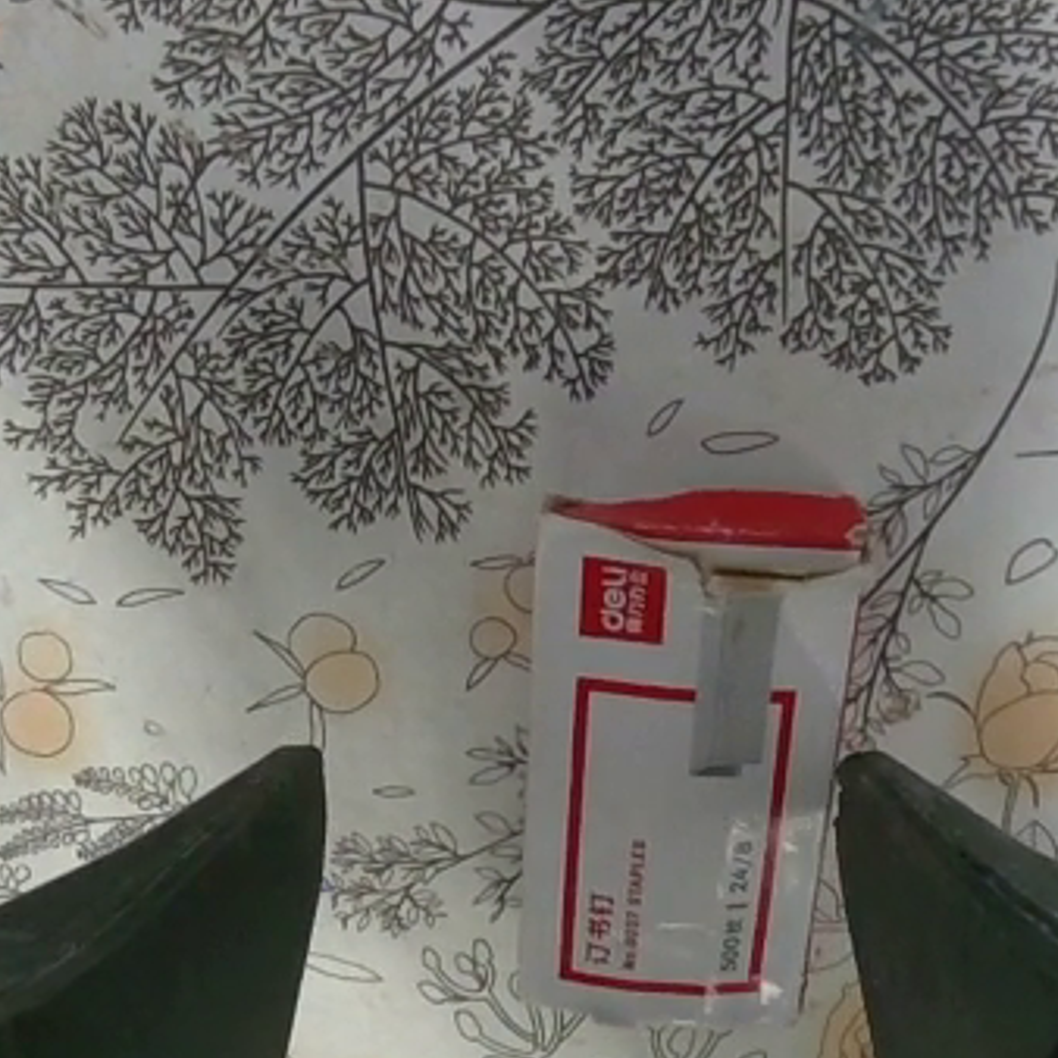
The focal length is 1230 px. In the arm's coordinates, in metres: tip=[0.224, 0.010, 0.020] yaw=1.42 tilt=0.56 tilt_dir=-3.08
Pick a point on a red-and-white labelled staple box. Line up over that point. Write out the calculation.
Red-and-white labelled staple box: pixel (693, 608)
Going straight down, the gripper lands at: (594, 734)
Error right in the picture ≈ 0.012 m
Error up in the picture ≈ 0.018 m
Picture right, in the arm's axes = (cos(yaw), sin(yaw)) = (cos(1.42), sin(1.42)) = (0.150, 0.989)
Picture up, in the arm's axes = (-sin(yaw), cos(yaw)) = (-0.989, 0.150)
Move = error right · picture right + error up · picture up = 0.012 · (0.150, 0.989) + 0.018 · (-0.989, 0.150) = (-0.016, 0.015) m
Goal = tip + move = (0.224, 0.010) + (-0.016, 0.015) = (0.208, 0.025) m
Length of the move = √((-0.016)² + 0.015²) = 0.022 m
Lined up before the move (within 0.02 m)? 0.022 ≥ 0.02, so no
